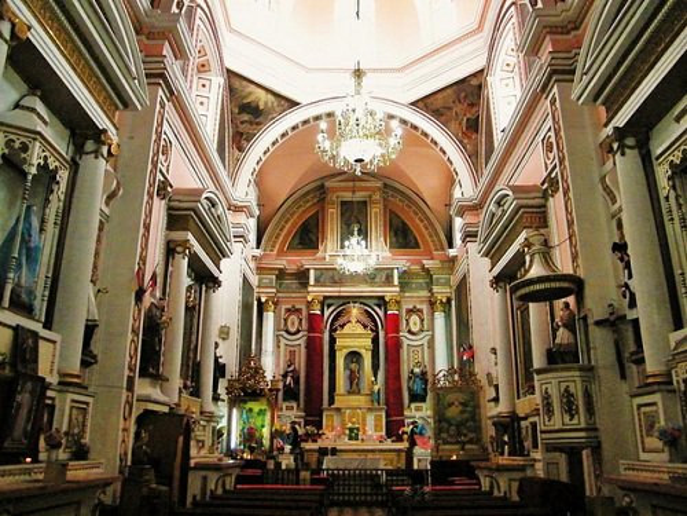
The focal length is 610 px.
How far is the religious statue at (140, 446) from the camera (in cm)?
630.1
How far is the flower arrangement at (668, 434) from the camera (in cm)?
481.2
